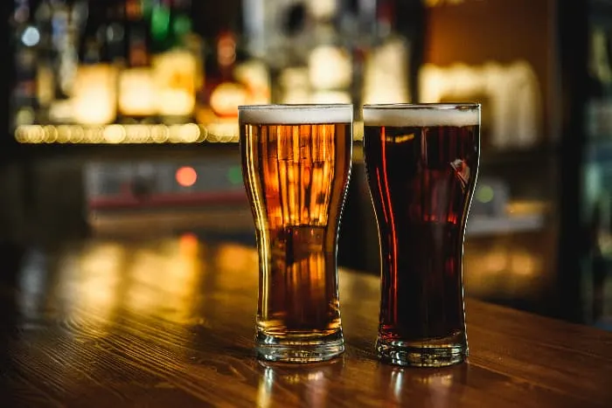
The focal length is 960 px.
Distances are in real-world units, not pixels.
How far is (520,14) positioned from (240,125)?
9.01 feet

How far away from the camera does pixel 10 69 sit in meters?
2.62

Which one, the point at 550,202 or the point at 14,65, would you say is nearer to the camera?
the point at 14,65

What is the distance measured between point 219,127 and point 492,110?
1057 millimetres

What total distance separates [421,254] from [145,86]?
7.35 ft

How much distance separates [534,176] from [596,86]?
1.23 feet

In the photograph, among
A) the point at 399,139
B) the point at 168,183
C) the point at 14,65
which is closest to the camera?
the point at 399,139

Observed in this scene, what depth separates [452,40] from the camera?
3580mm

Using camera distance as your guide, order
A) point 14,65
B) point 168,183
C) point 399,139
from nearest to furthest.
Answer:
point 399,139 → point 14,65 → point 168,183

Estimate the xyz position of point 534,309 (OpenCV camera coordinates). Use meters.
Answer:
(0.71, 0.33, 2.96)

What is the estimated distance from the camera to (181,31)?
3.17 metres

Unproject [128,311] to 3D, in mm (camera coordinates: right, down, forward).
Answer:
(-186, 112, 999)

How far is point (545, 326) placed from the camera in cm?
89

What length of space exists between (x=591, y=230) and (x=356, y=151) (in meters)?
0.92

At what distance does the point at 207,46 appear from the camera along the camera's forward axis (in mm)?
3133

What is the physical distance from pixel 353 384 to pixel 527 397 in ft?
0.39

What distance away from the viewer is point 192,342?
0.82 m

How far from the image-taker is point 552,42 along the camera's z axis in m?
3.23

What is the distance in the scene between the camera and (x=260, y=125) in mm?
741

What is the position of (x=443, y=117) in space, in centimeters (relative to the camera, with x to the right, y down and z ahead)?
(10, -7, 72)

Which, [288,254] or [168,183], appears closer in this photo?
[288,254]

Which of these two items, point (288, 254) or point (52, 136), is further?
point (52, 136)

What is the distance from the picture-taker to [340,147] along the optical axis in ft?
2.46
